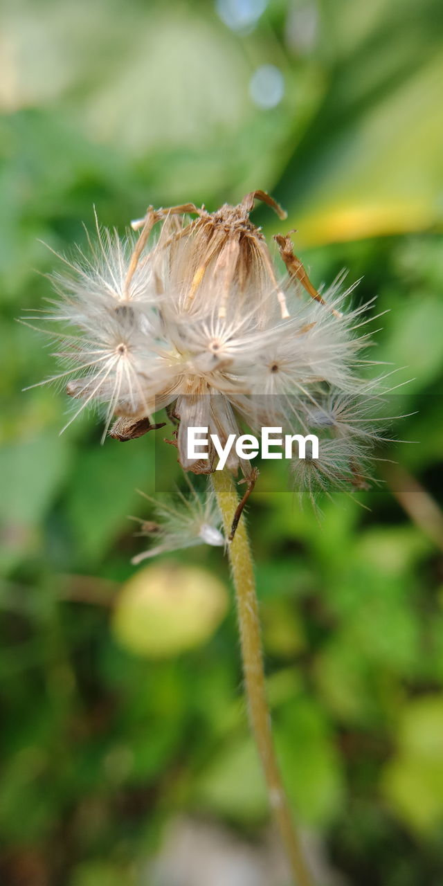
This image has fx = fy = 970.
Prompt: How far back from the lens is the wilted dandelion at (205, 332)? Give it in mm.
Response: approximately 75 millimeters

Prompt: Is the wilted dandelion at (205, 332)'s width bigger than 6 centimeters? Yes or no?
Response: no

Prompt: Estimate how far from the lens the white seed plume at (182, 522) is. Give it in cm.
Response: approximately 9.2 centimeters

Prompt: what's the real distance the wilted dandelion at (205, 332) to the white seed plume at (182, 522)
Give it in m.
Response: approximately 0.024 meters

